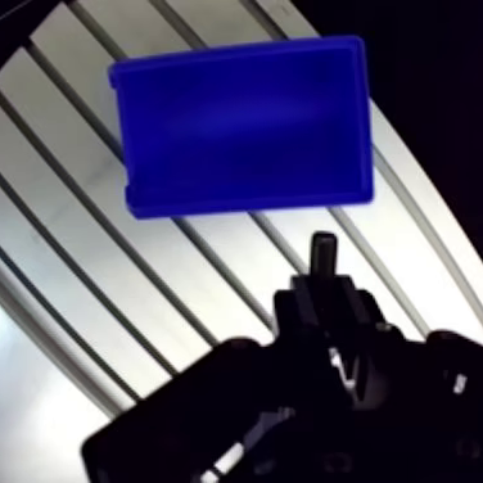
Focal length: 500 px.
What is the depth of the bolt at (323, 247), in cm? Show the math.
True span ~ 1.7 cm
Edge pixels: (323, 231), (323, 276)
Span in the image = 276 - 231 = 45 px
Distance = focal length * true span / span in the image = 500 * 1.7 / 45 = 18.9 cm
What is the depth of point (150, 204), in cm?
31.9
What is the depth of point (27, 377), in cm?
43.7
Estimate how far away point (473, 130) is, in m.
1.218
